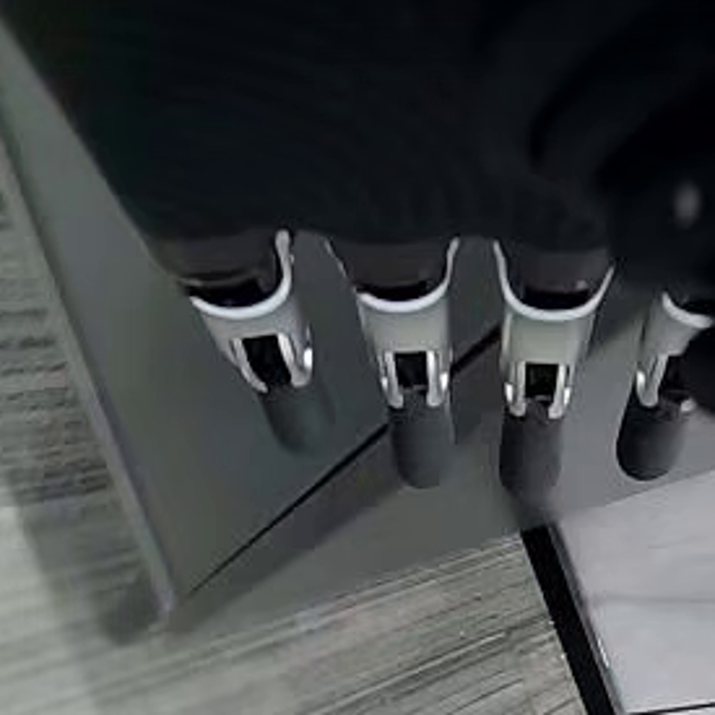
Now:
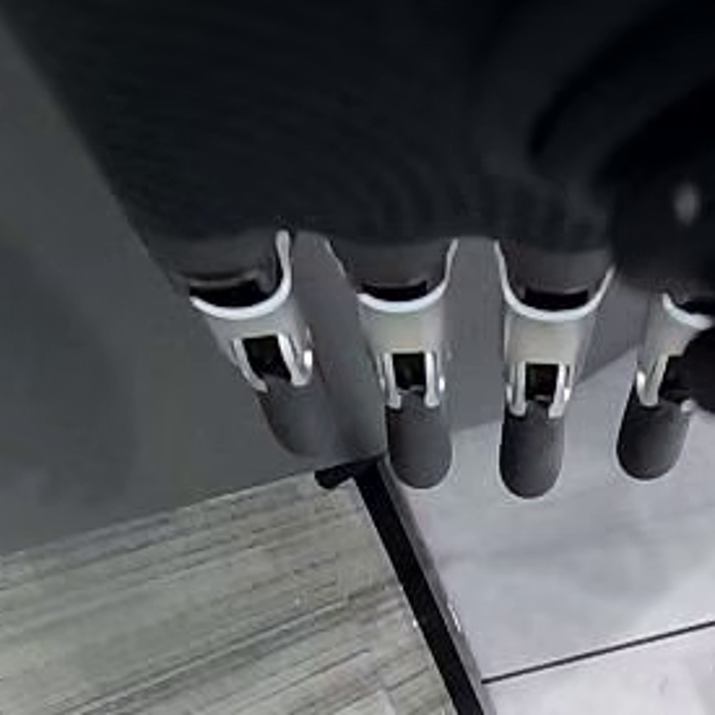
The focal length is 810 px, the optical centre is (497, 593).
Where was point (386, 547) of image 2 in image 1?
[540, 585]
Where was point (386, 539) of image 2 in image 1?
[541, 577]
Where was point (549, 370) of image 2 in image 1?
on the gripper
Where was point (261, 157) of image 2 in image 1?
on the gripper
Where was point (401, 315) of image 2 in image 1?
on the gripper
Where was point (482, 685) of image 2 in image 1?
out of view
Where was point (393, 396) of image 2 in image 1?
on the gripper
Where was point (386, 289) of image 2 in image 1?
on the gripper
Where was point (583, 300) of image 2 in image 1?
on the gripper
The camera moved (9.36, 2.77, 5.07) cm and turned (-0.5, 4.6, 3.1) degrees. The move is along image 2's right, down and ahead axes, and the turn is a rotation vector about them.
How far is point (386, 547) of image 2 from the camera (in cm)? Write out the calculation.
In image 1: (540, 585)
Lens distortion: small
With the camera's turn undone = (540, 585) rotated by (0.5, -4.6, -3.1) degrees = (474, 577)
Parallax in x = 474 - 386 = 88 px
Pixels from centre = 474 - 497 = -23 px
Depth = (focal length * move right - pixels from centre * move ahead) / parallax = (810 * 9.36 - (-23) * 5.07) / 88 = (7581.6 - (-116.61)) / 88 = 7698.21 / 88 = 87.5 cm
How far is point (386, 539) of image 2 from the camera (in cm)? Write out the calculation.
In image 1: (541, 577)
Lens distortion: small
With the camera's turn undone = (541, 577) rotated by (0.5, -4.6, -3.1) degrees = (475, 569)
Parallax in x = 475 - 386 = 89 px
Pixels from centre = 475 - 497 = -22 px
Depth = (focal length * move right - pixels from centre * move ahead) / parallax = (810 * 9.36 - (-22) * 5.07) / 89 = (7581.6 - (-111.54)) / 89 = 7693.14 / 89 = 86.4 cm
